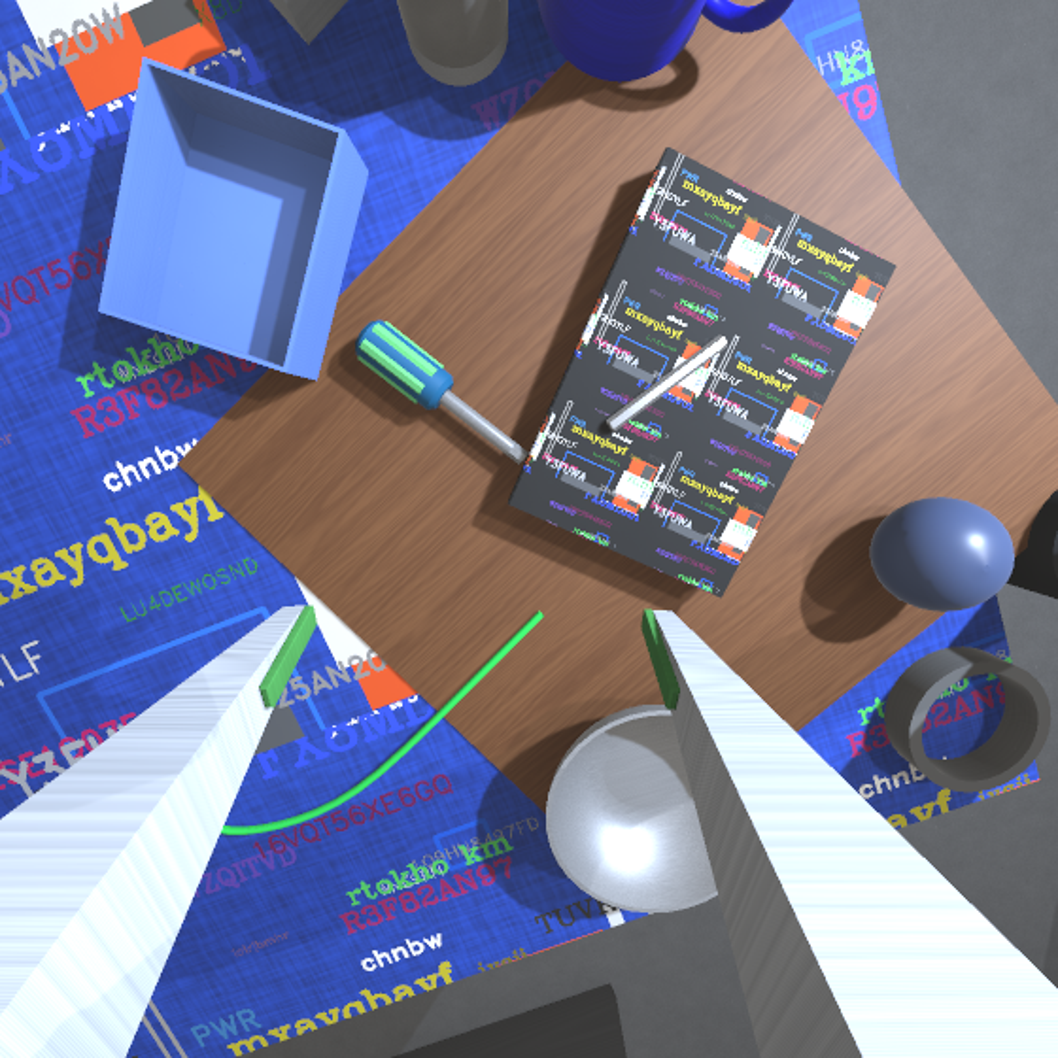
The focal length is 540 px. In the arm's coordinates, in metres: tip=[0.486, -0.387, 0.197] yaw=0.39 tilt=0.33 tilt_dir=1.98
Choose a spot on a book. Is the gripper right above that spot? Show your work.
Book: at (724, 412)
Where the gripper would land: (504, 496)
Offset right in the image: about 0.125 m
Offset up in the image: about 0.054 m
Image right, in the arm's axes = (cos(yaw), sin(yaw)) = (cos(0.39), sin(0.39)) = (0.925, 0.380)
Image up, in the arm's axes = (-sin(yaw), cos(yaw)) = (-0.380, 0.925)
Move = offset right * image right + offset up * image up = 0.125 * (0.925, 0.380) + 0.054 * (-0.380, 0.925) = (0.095, 0.097) m
Target = tip + move = (0.486, -0.387) + (0.095, 0.097) = (0.581, -0.290) m
Length of the move = sqrt(0.095^2 + 0.097^2) = 0.136 m
Lined up (within 0.02 m)? 0.136 >= 0.02, so no
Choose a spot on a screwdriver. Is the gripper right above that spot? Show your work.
Screwdriver: at (424, 380)
Where the gripper would land: (504, 496)
Offset right in the image: about -0.046 m
Offset up in the image: about 0.067 m
Image right, in the arm's axes = (cos(yaw), sin(yaw)) = (cos(0.39), sin(0.39)) = (0.925, 0.380)
Image up, in the arm's axes = (-sin(yaw), cos(yaw)) = (-0.380, 0.925)
Move = offset right * image right + offset up * image up = -0.046 * (0.925, 0.380) + 0.067 * (-0.380, 0.925) = (-0.068, 0.044) m
Target = tip + move = (0.486, -0.387) + (-0.068, 0.044) = (0.418, -0.343) m
Length of the move = sqrt((-0.068)^2 + 0.044^2) = 0.081 m
Lined up (within 0.02 m)? 0.081 >= 0.02, so no
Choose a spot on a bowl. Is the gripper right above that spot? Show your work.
Bowl: at (630, 815)
Where the gripper would land: (504, 496)
Offset right in the image: about 0.091 m
Offset up in the image: about -0.220 m
Image right, in the arm's axes = (cos(yaw), sin(yaw)) = (cos(0.39), sin(0.39)) = (0.925, 0.380)
Image up, in the arm's axes = (-sin(yaw), cos(yaw)) = (-0.380, 0.925)
Move = offset right * image right + offset up * image up = 0.091 * (0.925, 0.380) + (-0.220) * (-0.380, 0.925) = (0.168, -0.169) m
Target = tip + move = (0.486, -0.387) + (0.168, -0.169) = (0.654, -0.556) m
Length of the move = sqrt(0.168^2 + (-0.169)^2) = 0.238 m
Lined up (within 0.02 m)? 0.238 >= 0.02, so no
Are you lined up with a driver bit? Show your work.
Driver bit: at (667, 382)
Where the gripper would land: (504, 496)
Offset right in the image: about 0.089 m
Offset up in the image: about 0.069 m
Image right, in the arm's axes = (cos(yaw), sin(yaw)) = (cos(0.39), sin(0.39)) = (0.925, 0.380)
Image up, in the arm's axes = (-sin(yaw), cos(yaw)) = (-0.380, 0.925)
Move = offset right * image right + offset up * image up = 0.089 * (0.925, 0.380) + 0.069 * (-0.380, 0.925) = (0.056, 0.098) m
Target = tip + move = (0.486, -0.387) + (0.056, 0.098) = (0.542, -0.289) m
Length of the move = sqrt(0.056^2 + 0.098^2) = 0.113 m
Lined up (within 0.02 m)? 0.113 >= 0.02, so no
